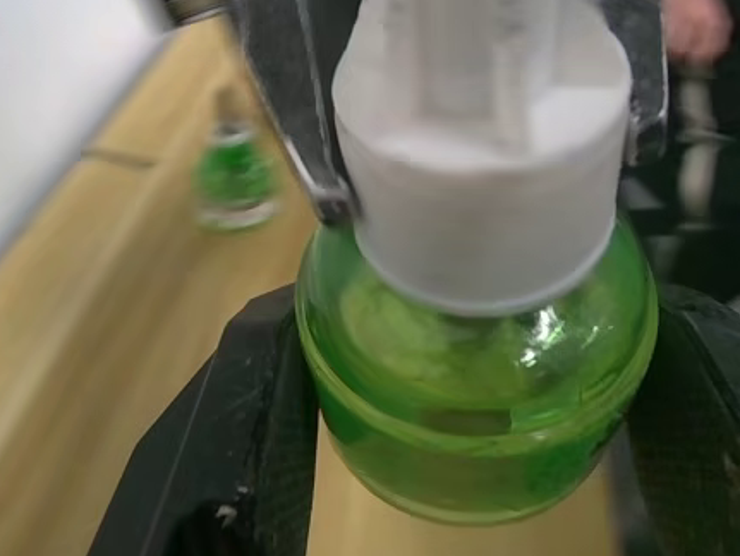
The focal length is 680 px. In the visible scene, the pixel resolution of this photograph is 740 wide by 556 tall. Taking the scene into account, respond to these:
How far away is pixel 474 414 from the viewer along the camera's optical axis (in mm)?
66

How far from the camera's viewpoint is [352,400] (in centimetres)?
7.0

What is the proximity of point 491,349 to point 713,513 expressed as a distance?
0.027 m

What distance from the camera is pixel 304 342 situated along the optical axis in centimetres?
7.4

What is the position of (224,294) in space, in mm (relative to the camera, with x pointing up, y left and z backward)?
(-8, 74, -350)

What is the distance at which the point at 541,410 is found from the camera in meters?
0.067

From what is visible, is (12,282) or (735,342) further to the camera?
(12,282)

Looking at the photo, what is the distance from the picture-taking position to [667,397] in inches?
2.87

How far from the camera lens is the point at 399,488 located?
7.6 centimetres

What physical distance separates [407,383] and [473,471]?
0.012 m

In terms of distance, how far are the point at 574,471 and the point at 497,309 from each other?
2.6cm

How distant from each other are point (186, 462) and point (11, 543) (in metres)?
0.241

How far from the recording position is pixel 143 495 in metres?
0.061

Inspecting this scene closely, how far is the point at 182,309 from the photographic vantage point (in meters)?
0.342

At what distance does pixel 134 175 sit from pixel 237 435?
38.5 cm

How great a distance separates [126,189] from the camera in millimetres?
409

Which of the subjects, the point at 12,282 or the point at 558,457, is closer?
the point at 558,457

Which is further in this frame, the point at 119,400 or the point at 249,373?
the point at 119,400

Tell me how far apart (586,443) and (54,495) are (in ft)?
0.841

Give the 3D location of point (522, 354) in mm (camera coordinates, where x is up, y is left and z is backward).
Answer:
(-7, -15, -65)

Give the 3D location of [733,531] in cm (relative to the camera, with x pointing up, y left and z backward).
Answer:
(-2.3, -3.4, -6.1)
